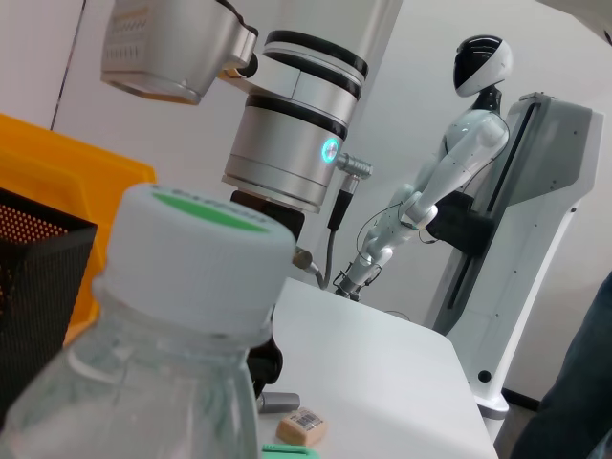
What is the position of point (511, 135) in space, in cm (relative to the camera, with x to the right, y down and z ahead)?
(72.3, -33.1, 201.2)

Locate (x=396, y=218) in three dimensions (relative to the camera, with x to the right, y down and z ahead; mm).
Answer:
(322, -44, 1947)

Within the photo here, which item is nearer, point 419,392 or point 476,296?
point 419,392

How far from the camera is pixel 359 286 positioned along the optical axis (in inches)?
79.95

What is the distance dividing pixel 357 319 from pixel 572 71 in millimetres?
2357

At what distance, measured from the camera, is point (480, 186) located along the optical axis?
206.3 cm

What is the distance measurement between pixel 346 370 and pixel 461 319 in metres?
1.607

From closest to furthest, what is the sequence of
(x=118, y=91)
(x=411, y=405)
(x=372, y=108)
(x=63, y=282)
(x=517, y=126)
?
(x=63, y=282)
(x=411, y=405)
(x=118, y=91)
(x=517, y=126)
(x=372, y=108)

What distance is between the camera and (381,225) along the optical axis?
2016 mm

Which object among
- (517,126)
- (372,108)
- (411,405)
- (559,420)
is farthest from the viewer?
(372,108)

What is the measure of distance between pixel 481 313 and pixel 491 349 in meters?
0.140

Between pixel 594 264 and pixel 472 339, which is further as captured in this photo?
pixel 594 264

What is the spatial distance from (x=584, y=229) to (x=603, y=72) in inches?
28.31

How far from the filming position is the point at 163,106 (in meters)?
0.813

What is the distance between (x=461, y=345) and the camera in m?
2.063

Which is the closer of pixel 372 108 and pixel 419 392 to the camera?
pixel 419 392

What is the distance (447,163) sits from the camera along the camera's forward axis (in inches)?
75.11

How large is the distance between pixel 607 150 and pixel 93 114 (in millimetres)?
2601

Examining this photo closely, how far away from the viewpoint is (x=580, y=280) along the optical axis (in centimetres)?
282.7

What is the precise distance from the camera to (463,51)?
2023 millimetres

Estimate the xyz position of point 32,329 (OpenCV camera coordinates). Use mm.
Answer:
(-133, 49, 292)

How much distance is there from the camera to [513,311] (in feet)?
6.640

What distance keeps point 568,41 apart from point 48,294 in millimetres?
2751
